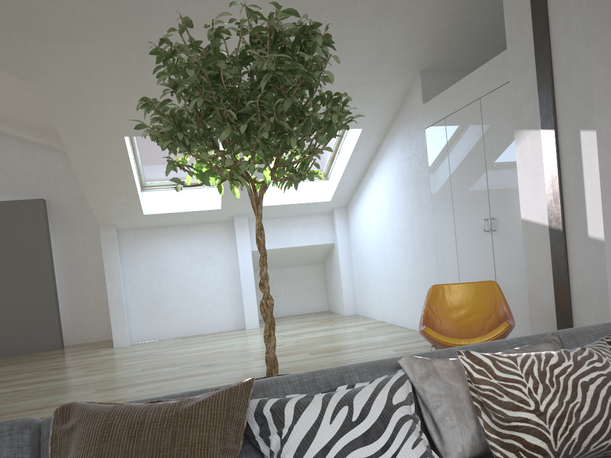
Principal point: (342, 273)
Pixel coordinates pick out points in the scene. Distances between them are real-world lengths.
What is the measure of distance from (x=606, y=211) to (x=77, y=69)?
4.40 metres

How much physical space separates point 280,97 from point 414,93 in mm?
4261

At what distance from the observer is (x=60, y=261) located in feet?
26.7

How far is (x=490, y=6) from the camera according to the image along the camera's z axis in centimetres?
491

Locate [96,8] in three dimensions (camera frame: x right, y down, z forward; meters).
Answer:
(-1.90, -2.05, 4.10)

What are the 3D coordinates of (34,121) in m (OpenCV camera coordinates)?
(-3.67, -1.81, 6.31)

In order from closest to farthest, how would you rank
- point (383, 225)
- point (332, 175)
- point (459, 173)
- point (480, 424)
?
point (480, 424)
point (459, 173)
point (383, 225)
point (332, 175)

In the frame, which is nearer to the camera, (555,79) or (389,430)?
(389,430)

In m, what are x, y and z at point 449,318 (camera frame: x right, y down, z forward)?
(0.82, 0.35, 4.05)

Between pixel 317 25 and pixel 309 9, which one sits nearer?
pixel 317 25

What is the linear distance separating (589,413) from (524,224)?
2673 millimetres

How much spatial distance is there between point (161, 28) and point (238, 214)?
3670 mm

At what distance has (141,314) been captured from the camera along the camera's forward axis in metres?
7.70

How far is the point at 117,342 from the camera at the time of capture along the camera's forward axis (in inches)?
294

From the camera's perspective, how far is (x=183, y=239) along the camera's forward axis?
7851 millimetres

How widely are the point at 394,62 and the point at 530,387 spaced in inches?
181

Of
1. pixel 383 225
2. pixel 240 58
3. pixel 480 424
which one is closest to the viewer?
pixel 480 424

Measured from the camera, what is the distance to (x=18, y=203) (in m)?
7.69

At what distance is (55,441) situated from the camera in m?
1.42

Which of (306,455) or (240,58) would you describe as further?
(240,58)

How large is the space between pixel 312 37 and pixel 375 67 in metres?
3.86

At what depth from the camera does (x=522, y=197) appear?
3.92 m

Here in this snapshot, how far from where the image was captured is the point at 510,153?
4244 mm
